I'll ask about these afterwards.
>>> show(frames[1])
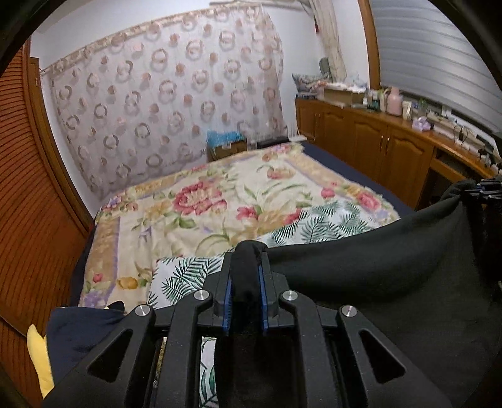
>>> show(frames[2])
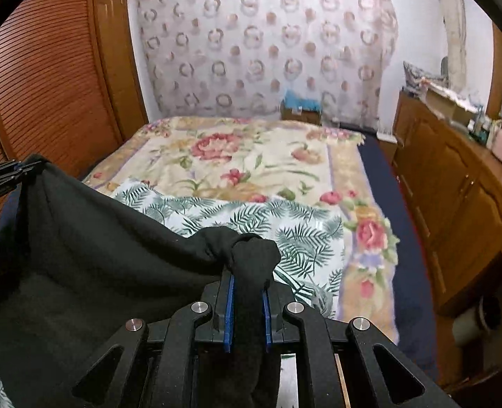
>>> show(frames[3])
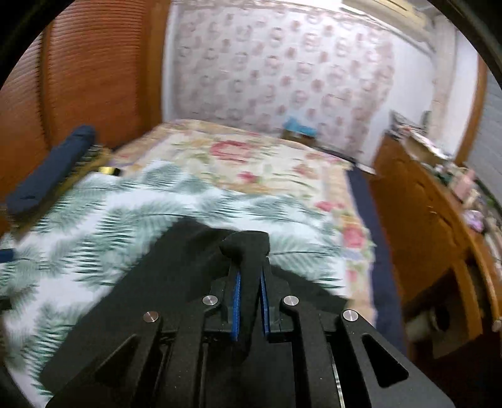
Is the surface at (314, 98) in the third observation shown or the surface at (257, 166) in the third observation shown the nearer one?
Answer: surface at (257, 166) in the third observation shown
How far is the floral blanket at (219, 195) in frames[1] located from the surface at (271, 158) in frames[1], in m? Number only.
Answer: 0.45
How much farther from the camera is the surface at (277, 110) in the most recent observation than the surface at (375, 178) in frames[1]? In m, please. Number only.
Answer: 0.50
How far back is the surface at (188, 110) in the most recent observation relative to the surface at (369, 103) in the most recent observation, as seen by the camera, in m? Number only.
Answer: 0.50
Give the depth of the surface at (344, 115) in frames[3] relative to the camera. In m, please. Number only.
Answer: 1.61
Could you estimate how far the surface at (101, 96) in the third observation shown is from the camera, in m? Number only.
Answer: 0.67
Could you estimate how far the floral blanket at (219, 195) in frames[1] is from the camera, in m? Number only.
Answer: 0.91
